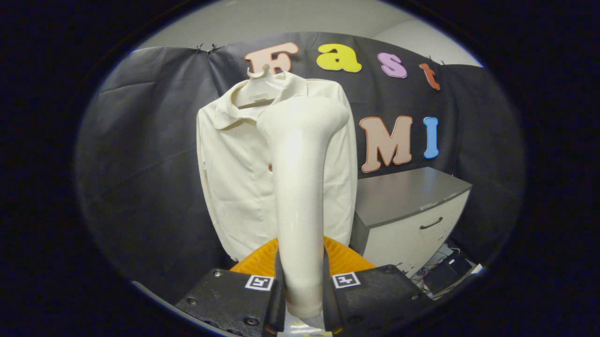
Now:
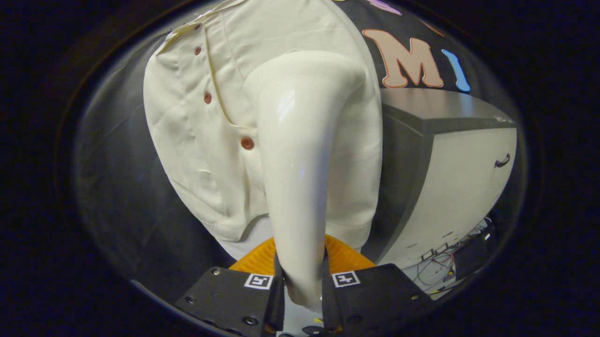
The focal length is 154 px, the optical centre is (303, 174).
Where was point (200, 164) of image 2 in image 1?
[261, 232]
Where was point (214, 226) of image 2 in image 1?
hidden
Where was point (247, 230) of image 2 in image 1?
hidden
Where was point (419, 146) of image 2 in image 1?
[366, 233]
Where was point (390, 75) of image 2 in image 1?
[368, 162]
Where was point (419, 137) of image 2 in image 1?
[366, 230]
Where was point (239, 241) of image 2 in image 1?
hidden
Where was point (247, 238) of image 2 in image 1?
hidden
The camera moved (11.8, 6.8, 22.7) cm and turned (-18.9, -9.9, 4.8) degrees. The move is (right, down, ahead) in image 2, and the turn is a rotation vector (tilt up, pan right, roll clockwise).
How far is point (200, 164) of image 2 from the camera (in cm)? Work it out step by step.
Same point in image 1: (261, 232)
Lens distortion: too large to triangulate
Depth ≈ 18.9 cm
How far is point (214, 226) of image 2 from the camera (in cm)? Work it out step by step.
Same point in image 1: hidden, so can't triangulate
Depth ≈ 25.2 cm
